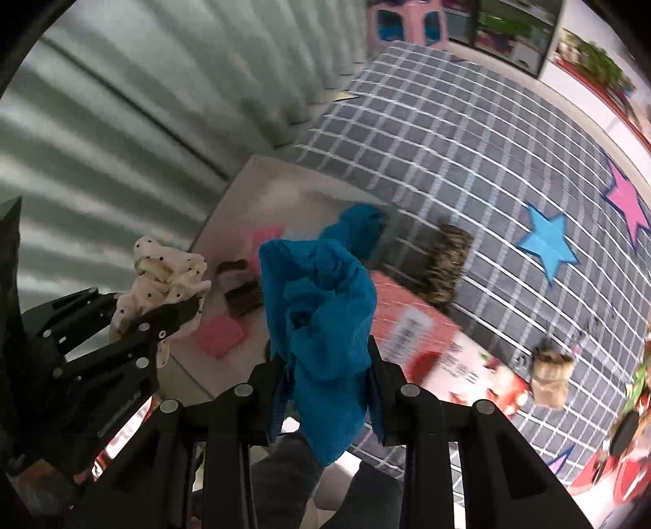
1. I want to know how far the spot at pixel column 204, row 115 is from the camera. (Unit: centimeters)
62.1
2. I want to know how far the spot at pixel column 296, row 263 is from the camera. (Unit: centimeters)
9.7
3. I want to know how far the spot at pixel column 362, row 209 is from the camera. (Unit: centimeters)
26.9
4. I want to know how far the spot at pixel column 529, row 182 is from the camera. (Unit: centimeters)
28.0
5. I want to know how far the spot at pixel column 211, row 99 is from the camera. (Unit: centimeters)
57.9
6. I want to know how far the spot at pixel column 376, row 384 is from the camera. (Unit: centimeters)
8.0
